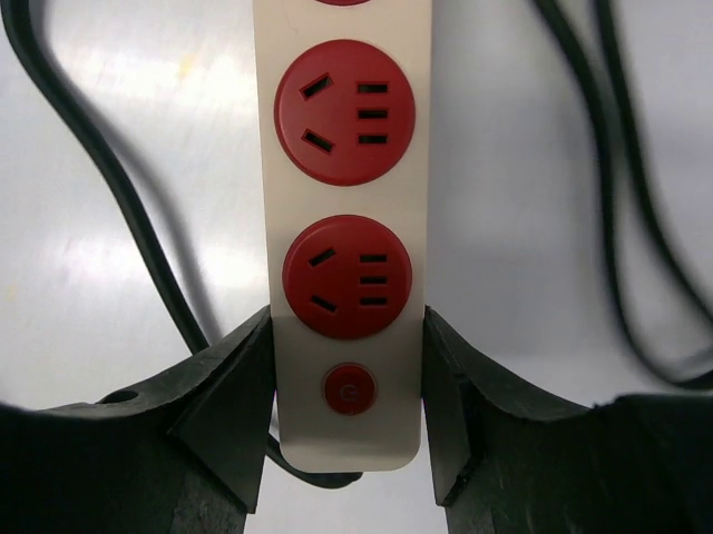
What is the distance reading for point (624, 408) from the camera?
0.03m

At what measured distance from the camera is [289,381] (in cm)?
13.0

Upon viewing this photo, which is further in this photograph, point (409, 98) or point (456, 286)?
point (456, 286)

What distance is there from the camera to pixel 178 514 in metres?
0.07

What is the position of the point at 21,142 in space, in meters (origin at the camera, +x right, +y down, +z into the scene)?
(-0.116, -0.041, 0.146)

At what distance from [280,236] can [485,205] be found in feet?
0.26

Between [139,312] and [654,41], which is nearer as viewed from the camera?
[654,41]

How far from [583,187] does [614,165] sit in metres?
0.01

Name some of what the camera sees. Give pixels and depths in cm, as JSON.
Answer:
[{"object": "power strip", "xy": [343, 111], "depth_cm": 10.6}]

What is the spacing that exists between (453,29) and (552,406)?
12.1cm

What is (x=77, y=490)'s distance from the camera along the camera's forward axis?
49 millimetres

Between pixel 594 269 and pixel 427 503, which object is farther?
pixel 427 503

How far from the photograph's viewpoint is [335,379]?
0.13 meters

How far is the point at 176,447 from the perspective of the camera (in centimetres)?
6.5

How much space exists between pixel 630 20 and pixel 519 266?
8.9cm

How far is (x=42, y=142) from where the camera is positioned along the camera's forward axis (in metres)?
0.15

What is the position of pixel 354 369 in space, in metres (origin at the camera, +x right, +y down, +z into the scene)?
(-0.003, 0.031, 0.127)

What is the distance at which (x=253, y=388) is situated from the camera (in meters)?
0.10
